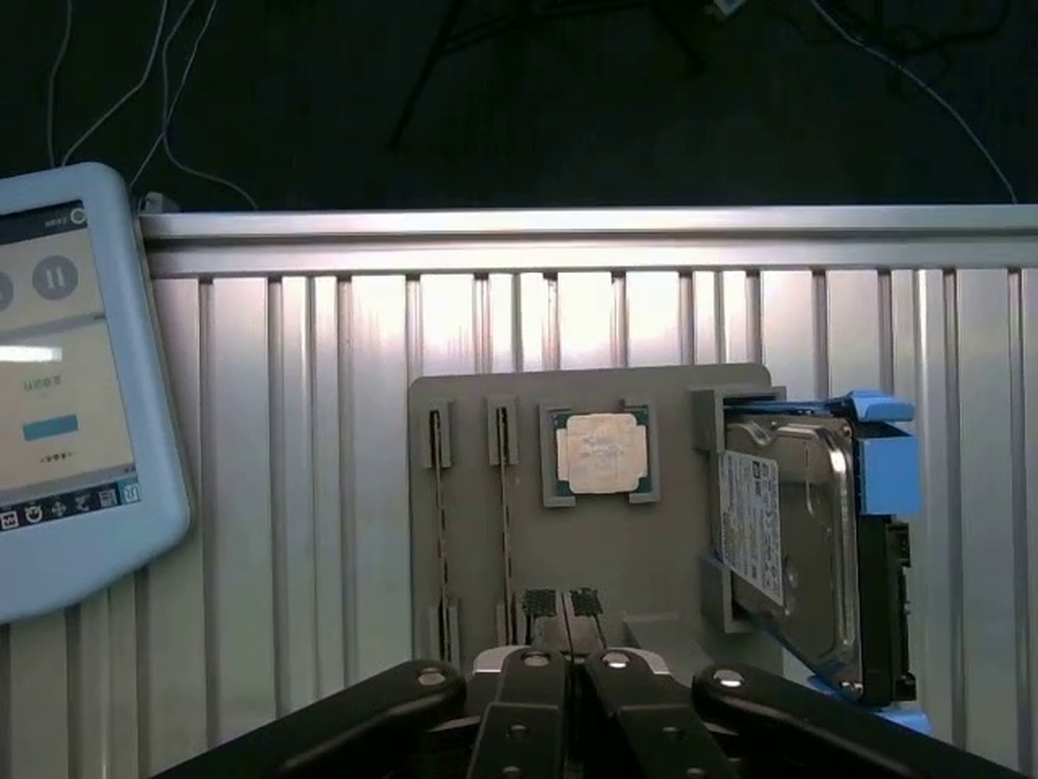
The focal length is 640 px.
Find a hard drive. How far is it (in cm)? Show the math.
Position in the image: (816, 567)
Edge pixels: (808, 413), (819, 675)
Size in pixels = sqrt((819 - 808)^2 + (675 - 413)^2) = 262 px
Real size ≈ 10.0 cm
Depth = focal length * real size / size in pixels = 640 * 10.0 / 262 = 24.4 cm
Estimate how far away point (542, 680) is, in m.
0.098
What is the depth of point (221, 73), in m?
1.185
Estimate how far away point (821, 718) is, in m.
0.087
